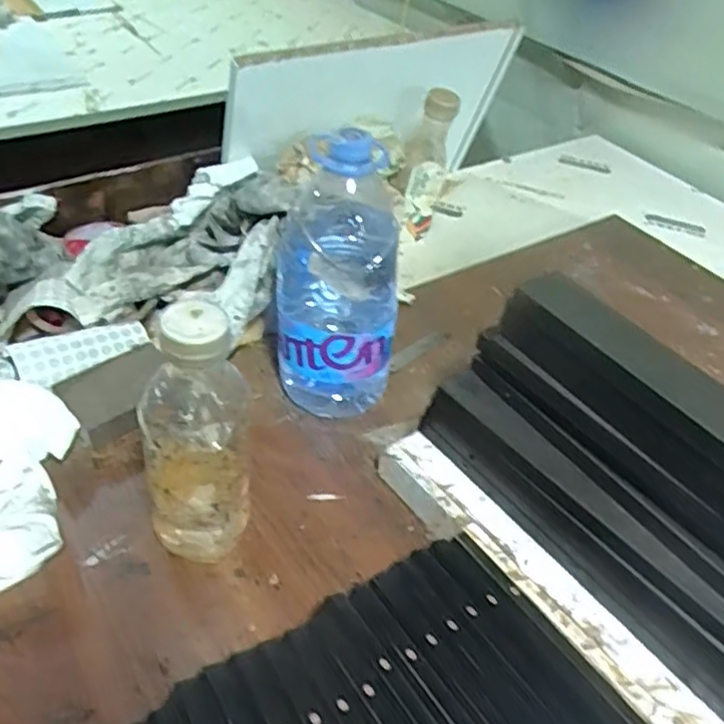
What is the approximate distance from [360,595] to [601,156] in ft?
2.831

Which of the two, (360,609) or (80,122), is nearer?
(360,609)

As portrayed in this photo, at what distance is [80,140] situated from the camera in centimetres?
103.7

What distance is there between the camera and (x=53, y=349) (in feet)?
1.946

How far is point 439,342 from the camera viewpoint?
2.340ft

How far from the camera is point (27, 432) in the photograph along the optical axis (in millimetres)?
537

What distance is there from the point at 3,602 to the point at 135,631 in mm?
95

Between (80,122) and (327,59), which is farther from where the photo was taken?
(80,122)

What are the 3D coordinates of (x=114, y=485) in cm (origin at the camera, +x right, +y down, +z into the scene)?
(-20.2, 10.0, 55.5)

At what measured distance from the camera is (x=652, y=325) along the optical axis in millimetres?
746

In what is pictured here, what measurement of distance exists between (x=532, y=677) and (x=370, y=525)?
170 millimetres

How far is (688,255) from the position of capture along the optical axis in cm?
87.6

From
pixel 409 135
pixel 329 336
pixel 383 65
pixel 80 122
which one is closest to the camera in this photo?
pixel 329 336

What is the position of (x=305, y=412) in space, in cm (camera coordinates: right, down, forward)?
(-5.2, 4.6, 62.8)

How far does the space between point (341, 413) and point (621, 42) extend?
0.819 m

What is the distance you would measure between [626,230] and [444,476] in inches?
20.67

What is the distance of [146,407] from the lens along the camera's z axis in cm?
41.2

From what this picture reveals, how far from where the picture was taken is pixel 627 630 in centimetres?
45.2

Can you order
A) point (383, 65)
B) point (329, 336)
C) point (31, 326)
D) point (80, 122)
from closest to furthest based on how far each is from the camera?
point (329, 336) → point (31, 326) → point (383, 65) → point (80, 122)

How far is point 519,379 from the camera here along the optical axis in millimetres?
482

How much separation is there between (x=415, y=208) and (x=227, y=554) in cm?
49.0

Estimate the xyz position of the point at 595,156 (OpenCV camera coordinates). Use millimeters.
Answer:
(367, -323, 1068)

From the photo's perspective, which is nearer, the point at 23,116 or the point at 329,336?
the point at 329,336
